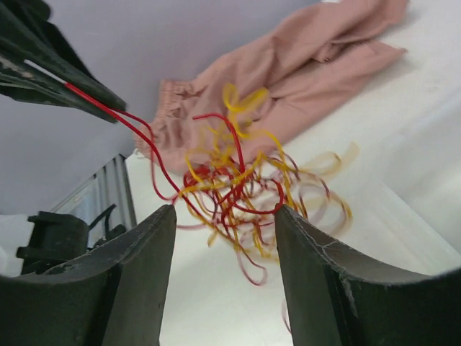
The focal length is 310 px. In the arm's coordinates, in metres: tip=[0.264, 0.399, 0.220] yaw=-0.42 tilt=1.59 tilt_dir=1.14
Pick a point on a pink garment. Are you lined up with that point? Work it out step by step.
Pink garment: pixel (316, 59)
Going straight down, the gripper lands at: (336, 318)
Offset right in the picture ≈ 0.059 m (measured in the arm's xy plane; from this camera angle, the point appears left of the landing spot)
Offset up in the picture ≈ 0.365 m
Picture right, in the arm's axes = (cos(yaw), sin(yaw)) = (cos(-0.42), sin(-0.42)) = (0.913, -0.408)
Picture up, in the arm's axes = (-sin(yaw), cos(yaw)) = (0.408, 0.913)
Move = offset right × picture right + offset up × picture up = 0.059 × (0.913, -0.408) + 0.365 × (0.408, 0.913) = (0.203, 0.309) m
New position = tip + move = (0.264, 0.399) + (0.203, 0.309) = (0.467, 0.708) m
Length of the move = √(0.203² + 0.309²) = 0.370 m
Lined up (within 0.02 m)? 0.370 ≥ 0.02, so no
